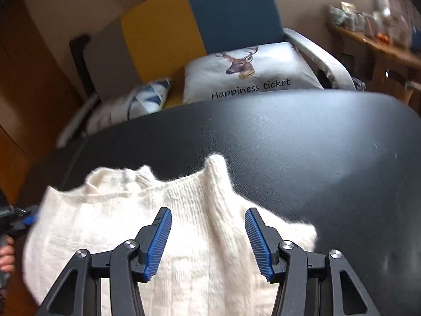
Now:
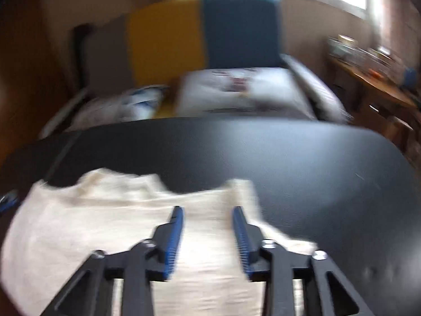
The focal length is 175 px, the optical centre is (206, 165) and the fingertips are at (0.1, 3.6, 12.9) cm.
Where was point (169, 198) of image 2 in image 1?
[161, 186]
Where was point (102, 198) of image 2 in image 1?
[104, 193]
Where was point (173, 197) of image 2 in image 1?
[165, 184]
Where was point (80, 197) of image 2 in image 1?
[87, 195]
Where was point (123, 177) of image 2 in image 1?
[121, 172]
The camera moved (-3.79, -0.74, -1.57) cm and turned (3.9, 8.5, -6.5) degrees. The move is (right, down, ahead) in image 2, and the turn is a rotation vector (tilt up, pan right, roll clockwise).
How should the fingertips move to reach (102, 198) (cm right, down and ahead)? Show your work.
Same point in image 1: (104, 193)
Lens distortion: large, but it mostly cancels out here
With the camera's turn undone = (104, 193) rotated by (-3.9, -8.5, 6.5) degrees = (60, 194)
Parallax in x = 60 − 102 = -42 px
Pixels from centre = 60 − 206 = -146 px
Depth = (focal length × move right − pixels from centre × move ahead) ÷ parallax = (175 × (-3.79) − (-146) × (-1.57)) ÷ (-42) = (-663.25 − 229.22) ÷ (-42) = -892.47 ÷ (-42) = 21.2 cm
Right of the camera ≈ -14.7 cm
Down from the camera ≈ 4.6 cm
From the fingertips = (right, down, depth) − fingertips = (-14.7, 4.6, 21.2) − (0.1, 3.6, 12.9) = (-14.8, 1.0, 8.3) cm
Between the fingers? no
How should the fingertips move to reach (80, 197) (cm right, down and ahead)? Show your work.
Same point in image 1: (87, 195)
Lens distortion: large, but it mostly cancels out here
With the camera's turn undone = (87, 195) rotated by (-3.9, -8.5, 6.5) degrees = (39, 195)
Parallax in x = 39 − 80 = -41 px
Pixels from centre = 39 − 206 = -167 px
Depth = (focal length × move right − pixels from centre × move ahead) ÷ parallax = (175 × (-3.79) − (-167) × (-1.57)) ÷ (-41) = (-663.25 − 262.19) ÷ (-41) = -925.44 ÷ (-41) = 22.6 cm
Right of the camera ≈ -20.4 cm
Down from the camera ≈ 5.1 cm
From the fingertips = (right, down, depth) − fingertips = (-20.4, 5.1, 22.6) − (0.1, 3.6, 12.9) = (-20.5, 1.5, 9.7) cm
Between the fingers? no
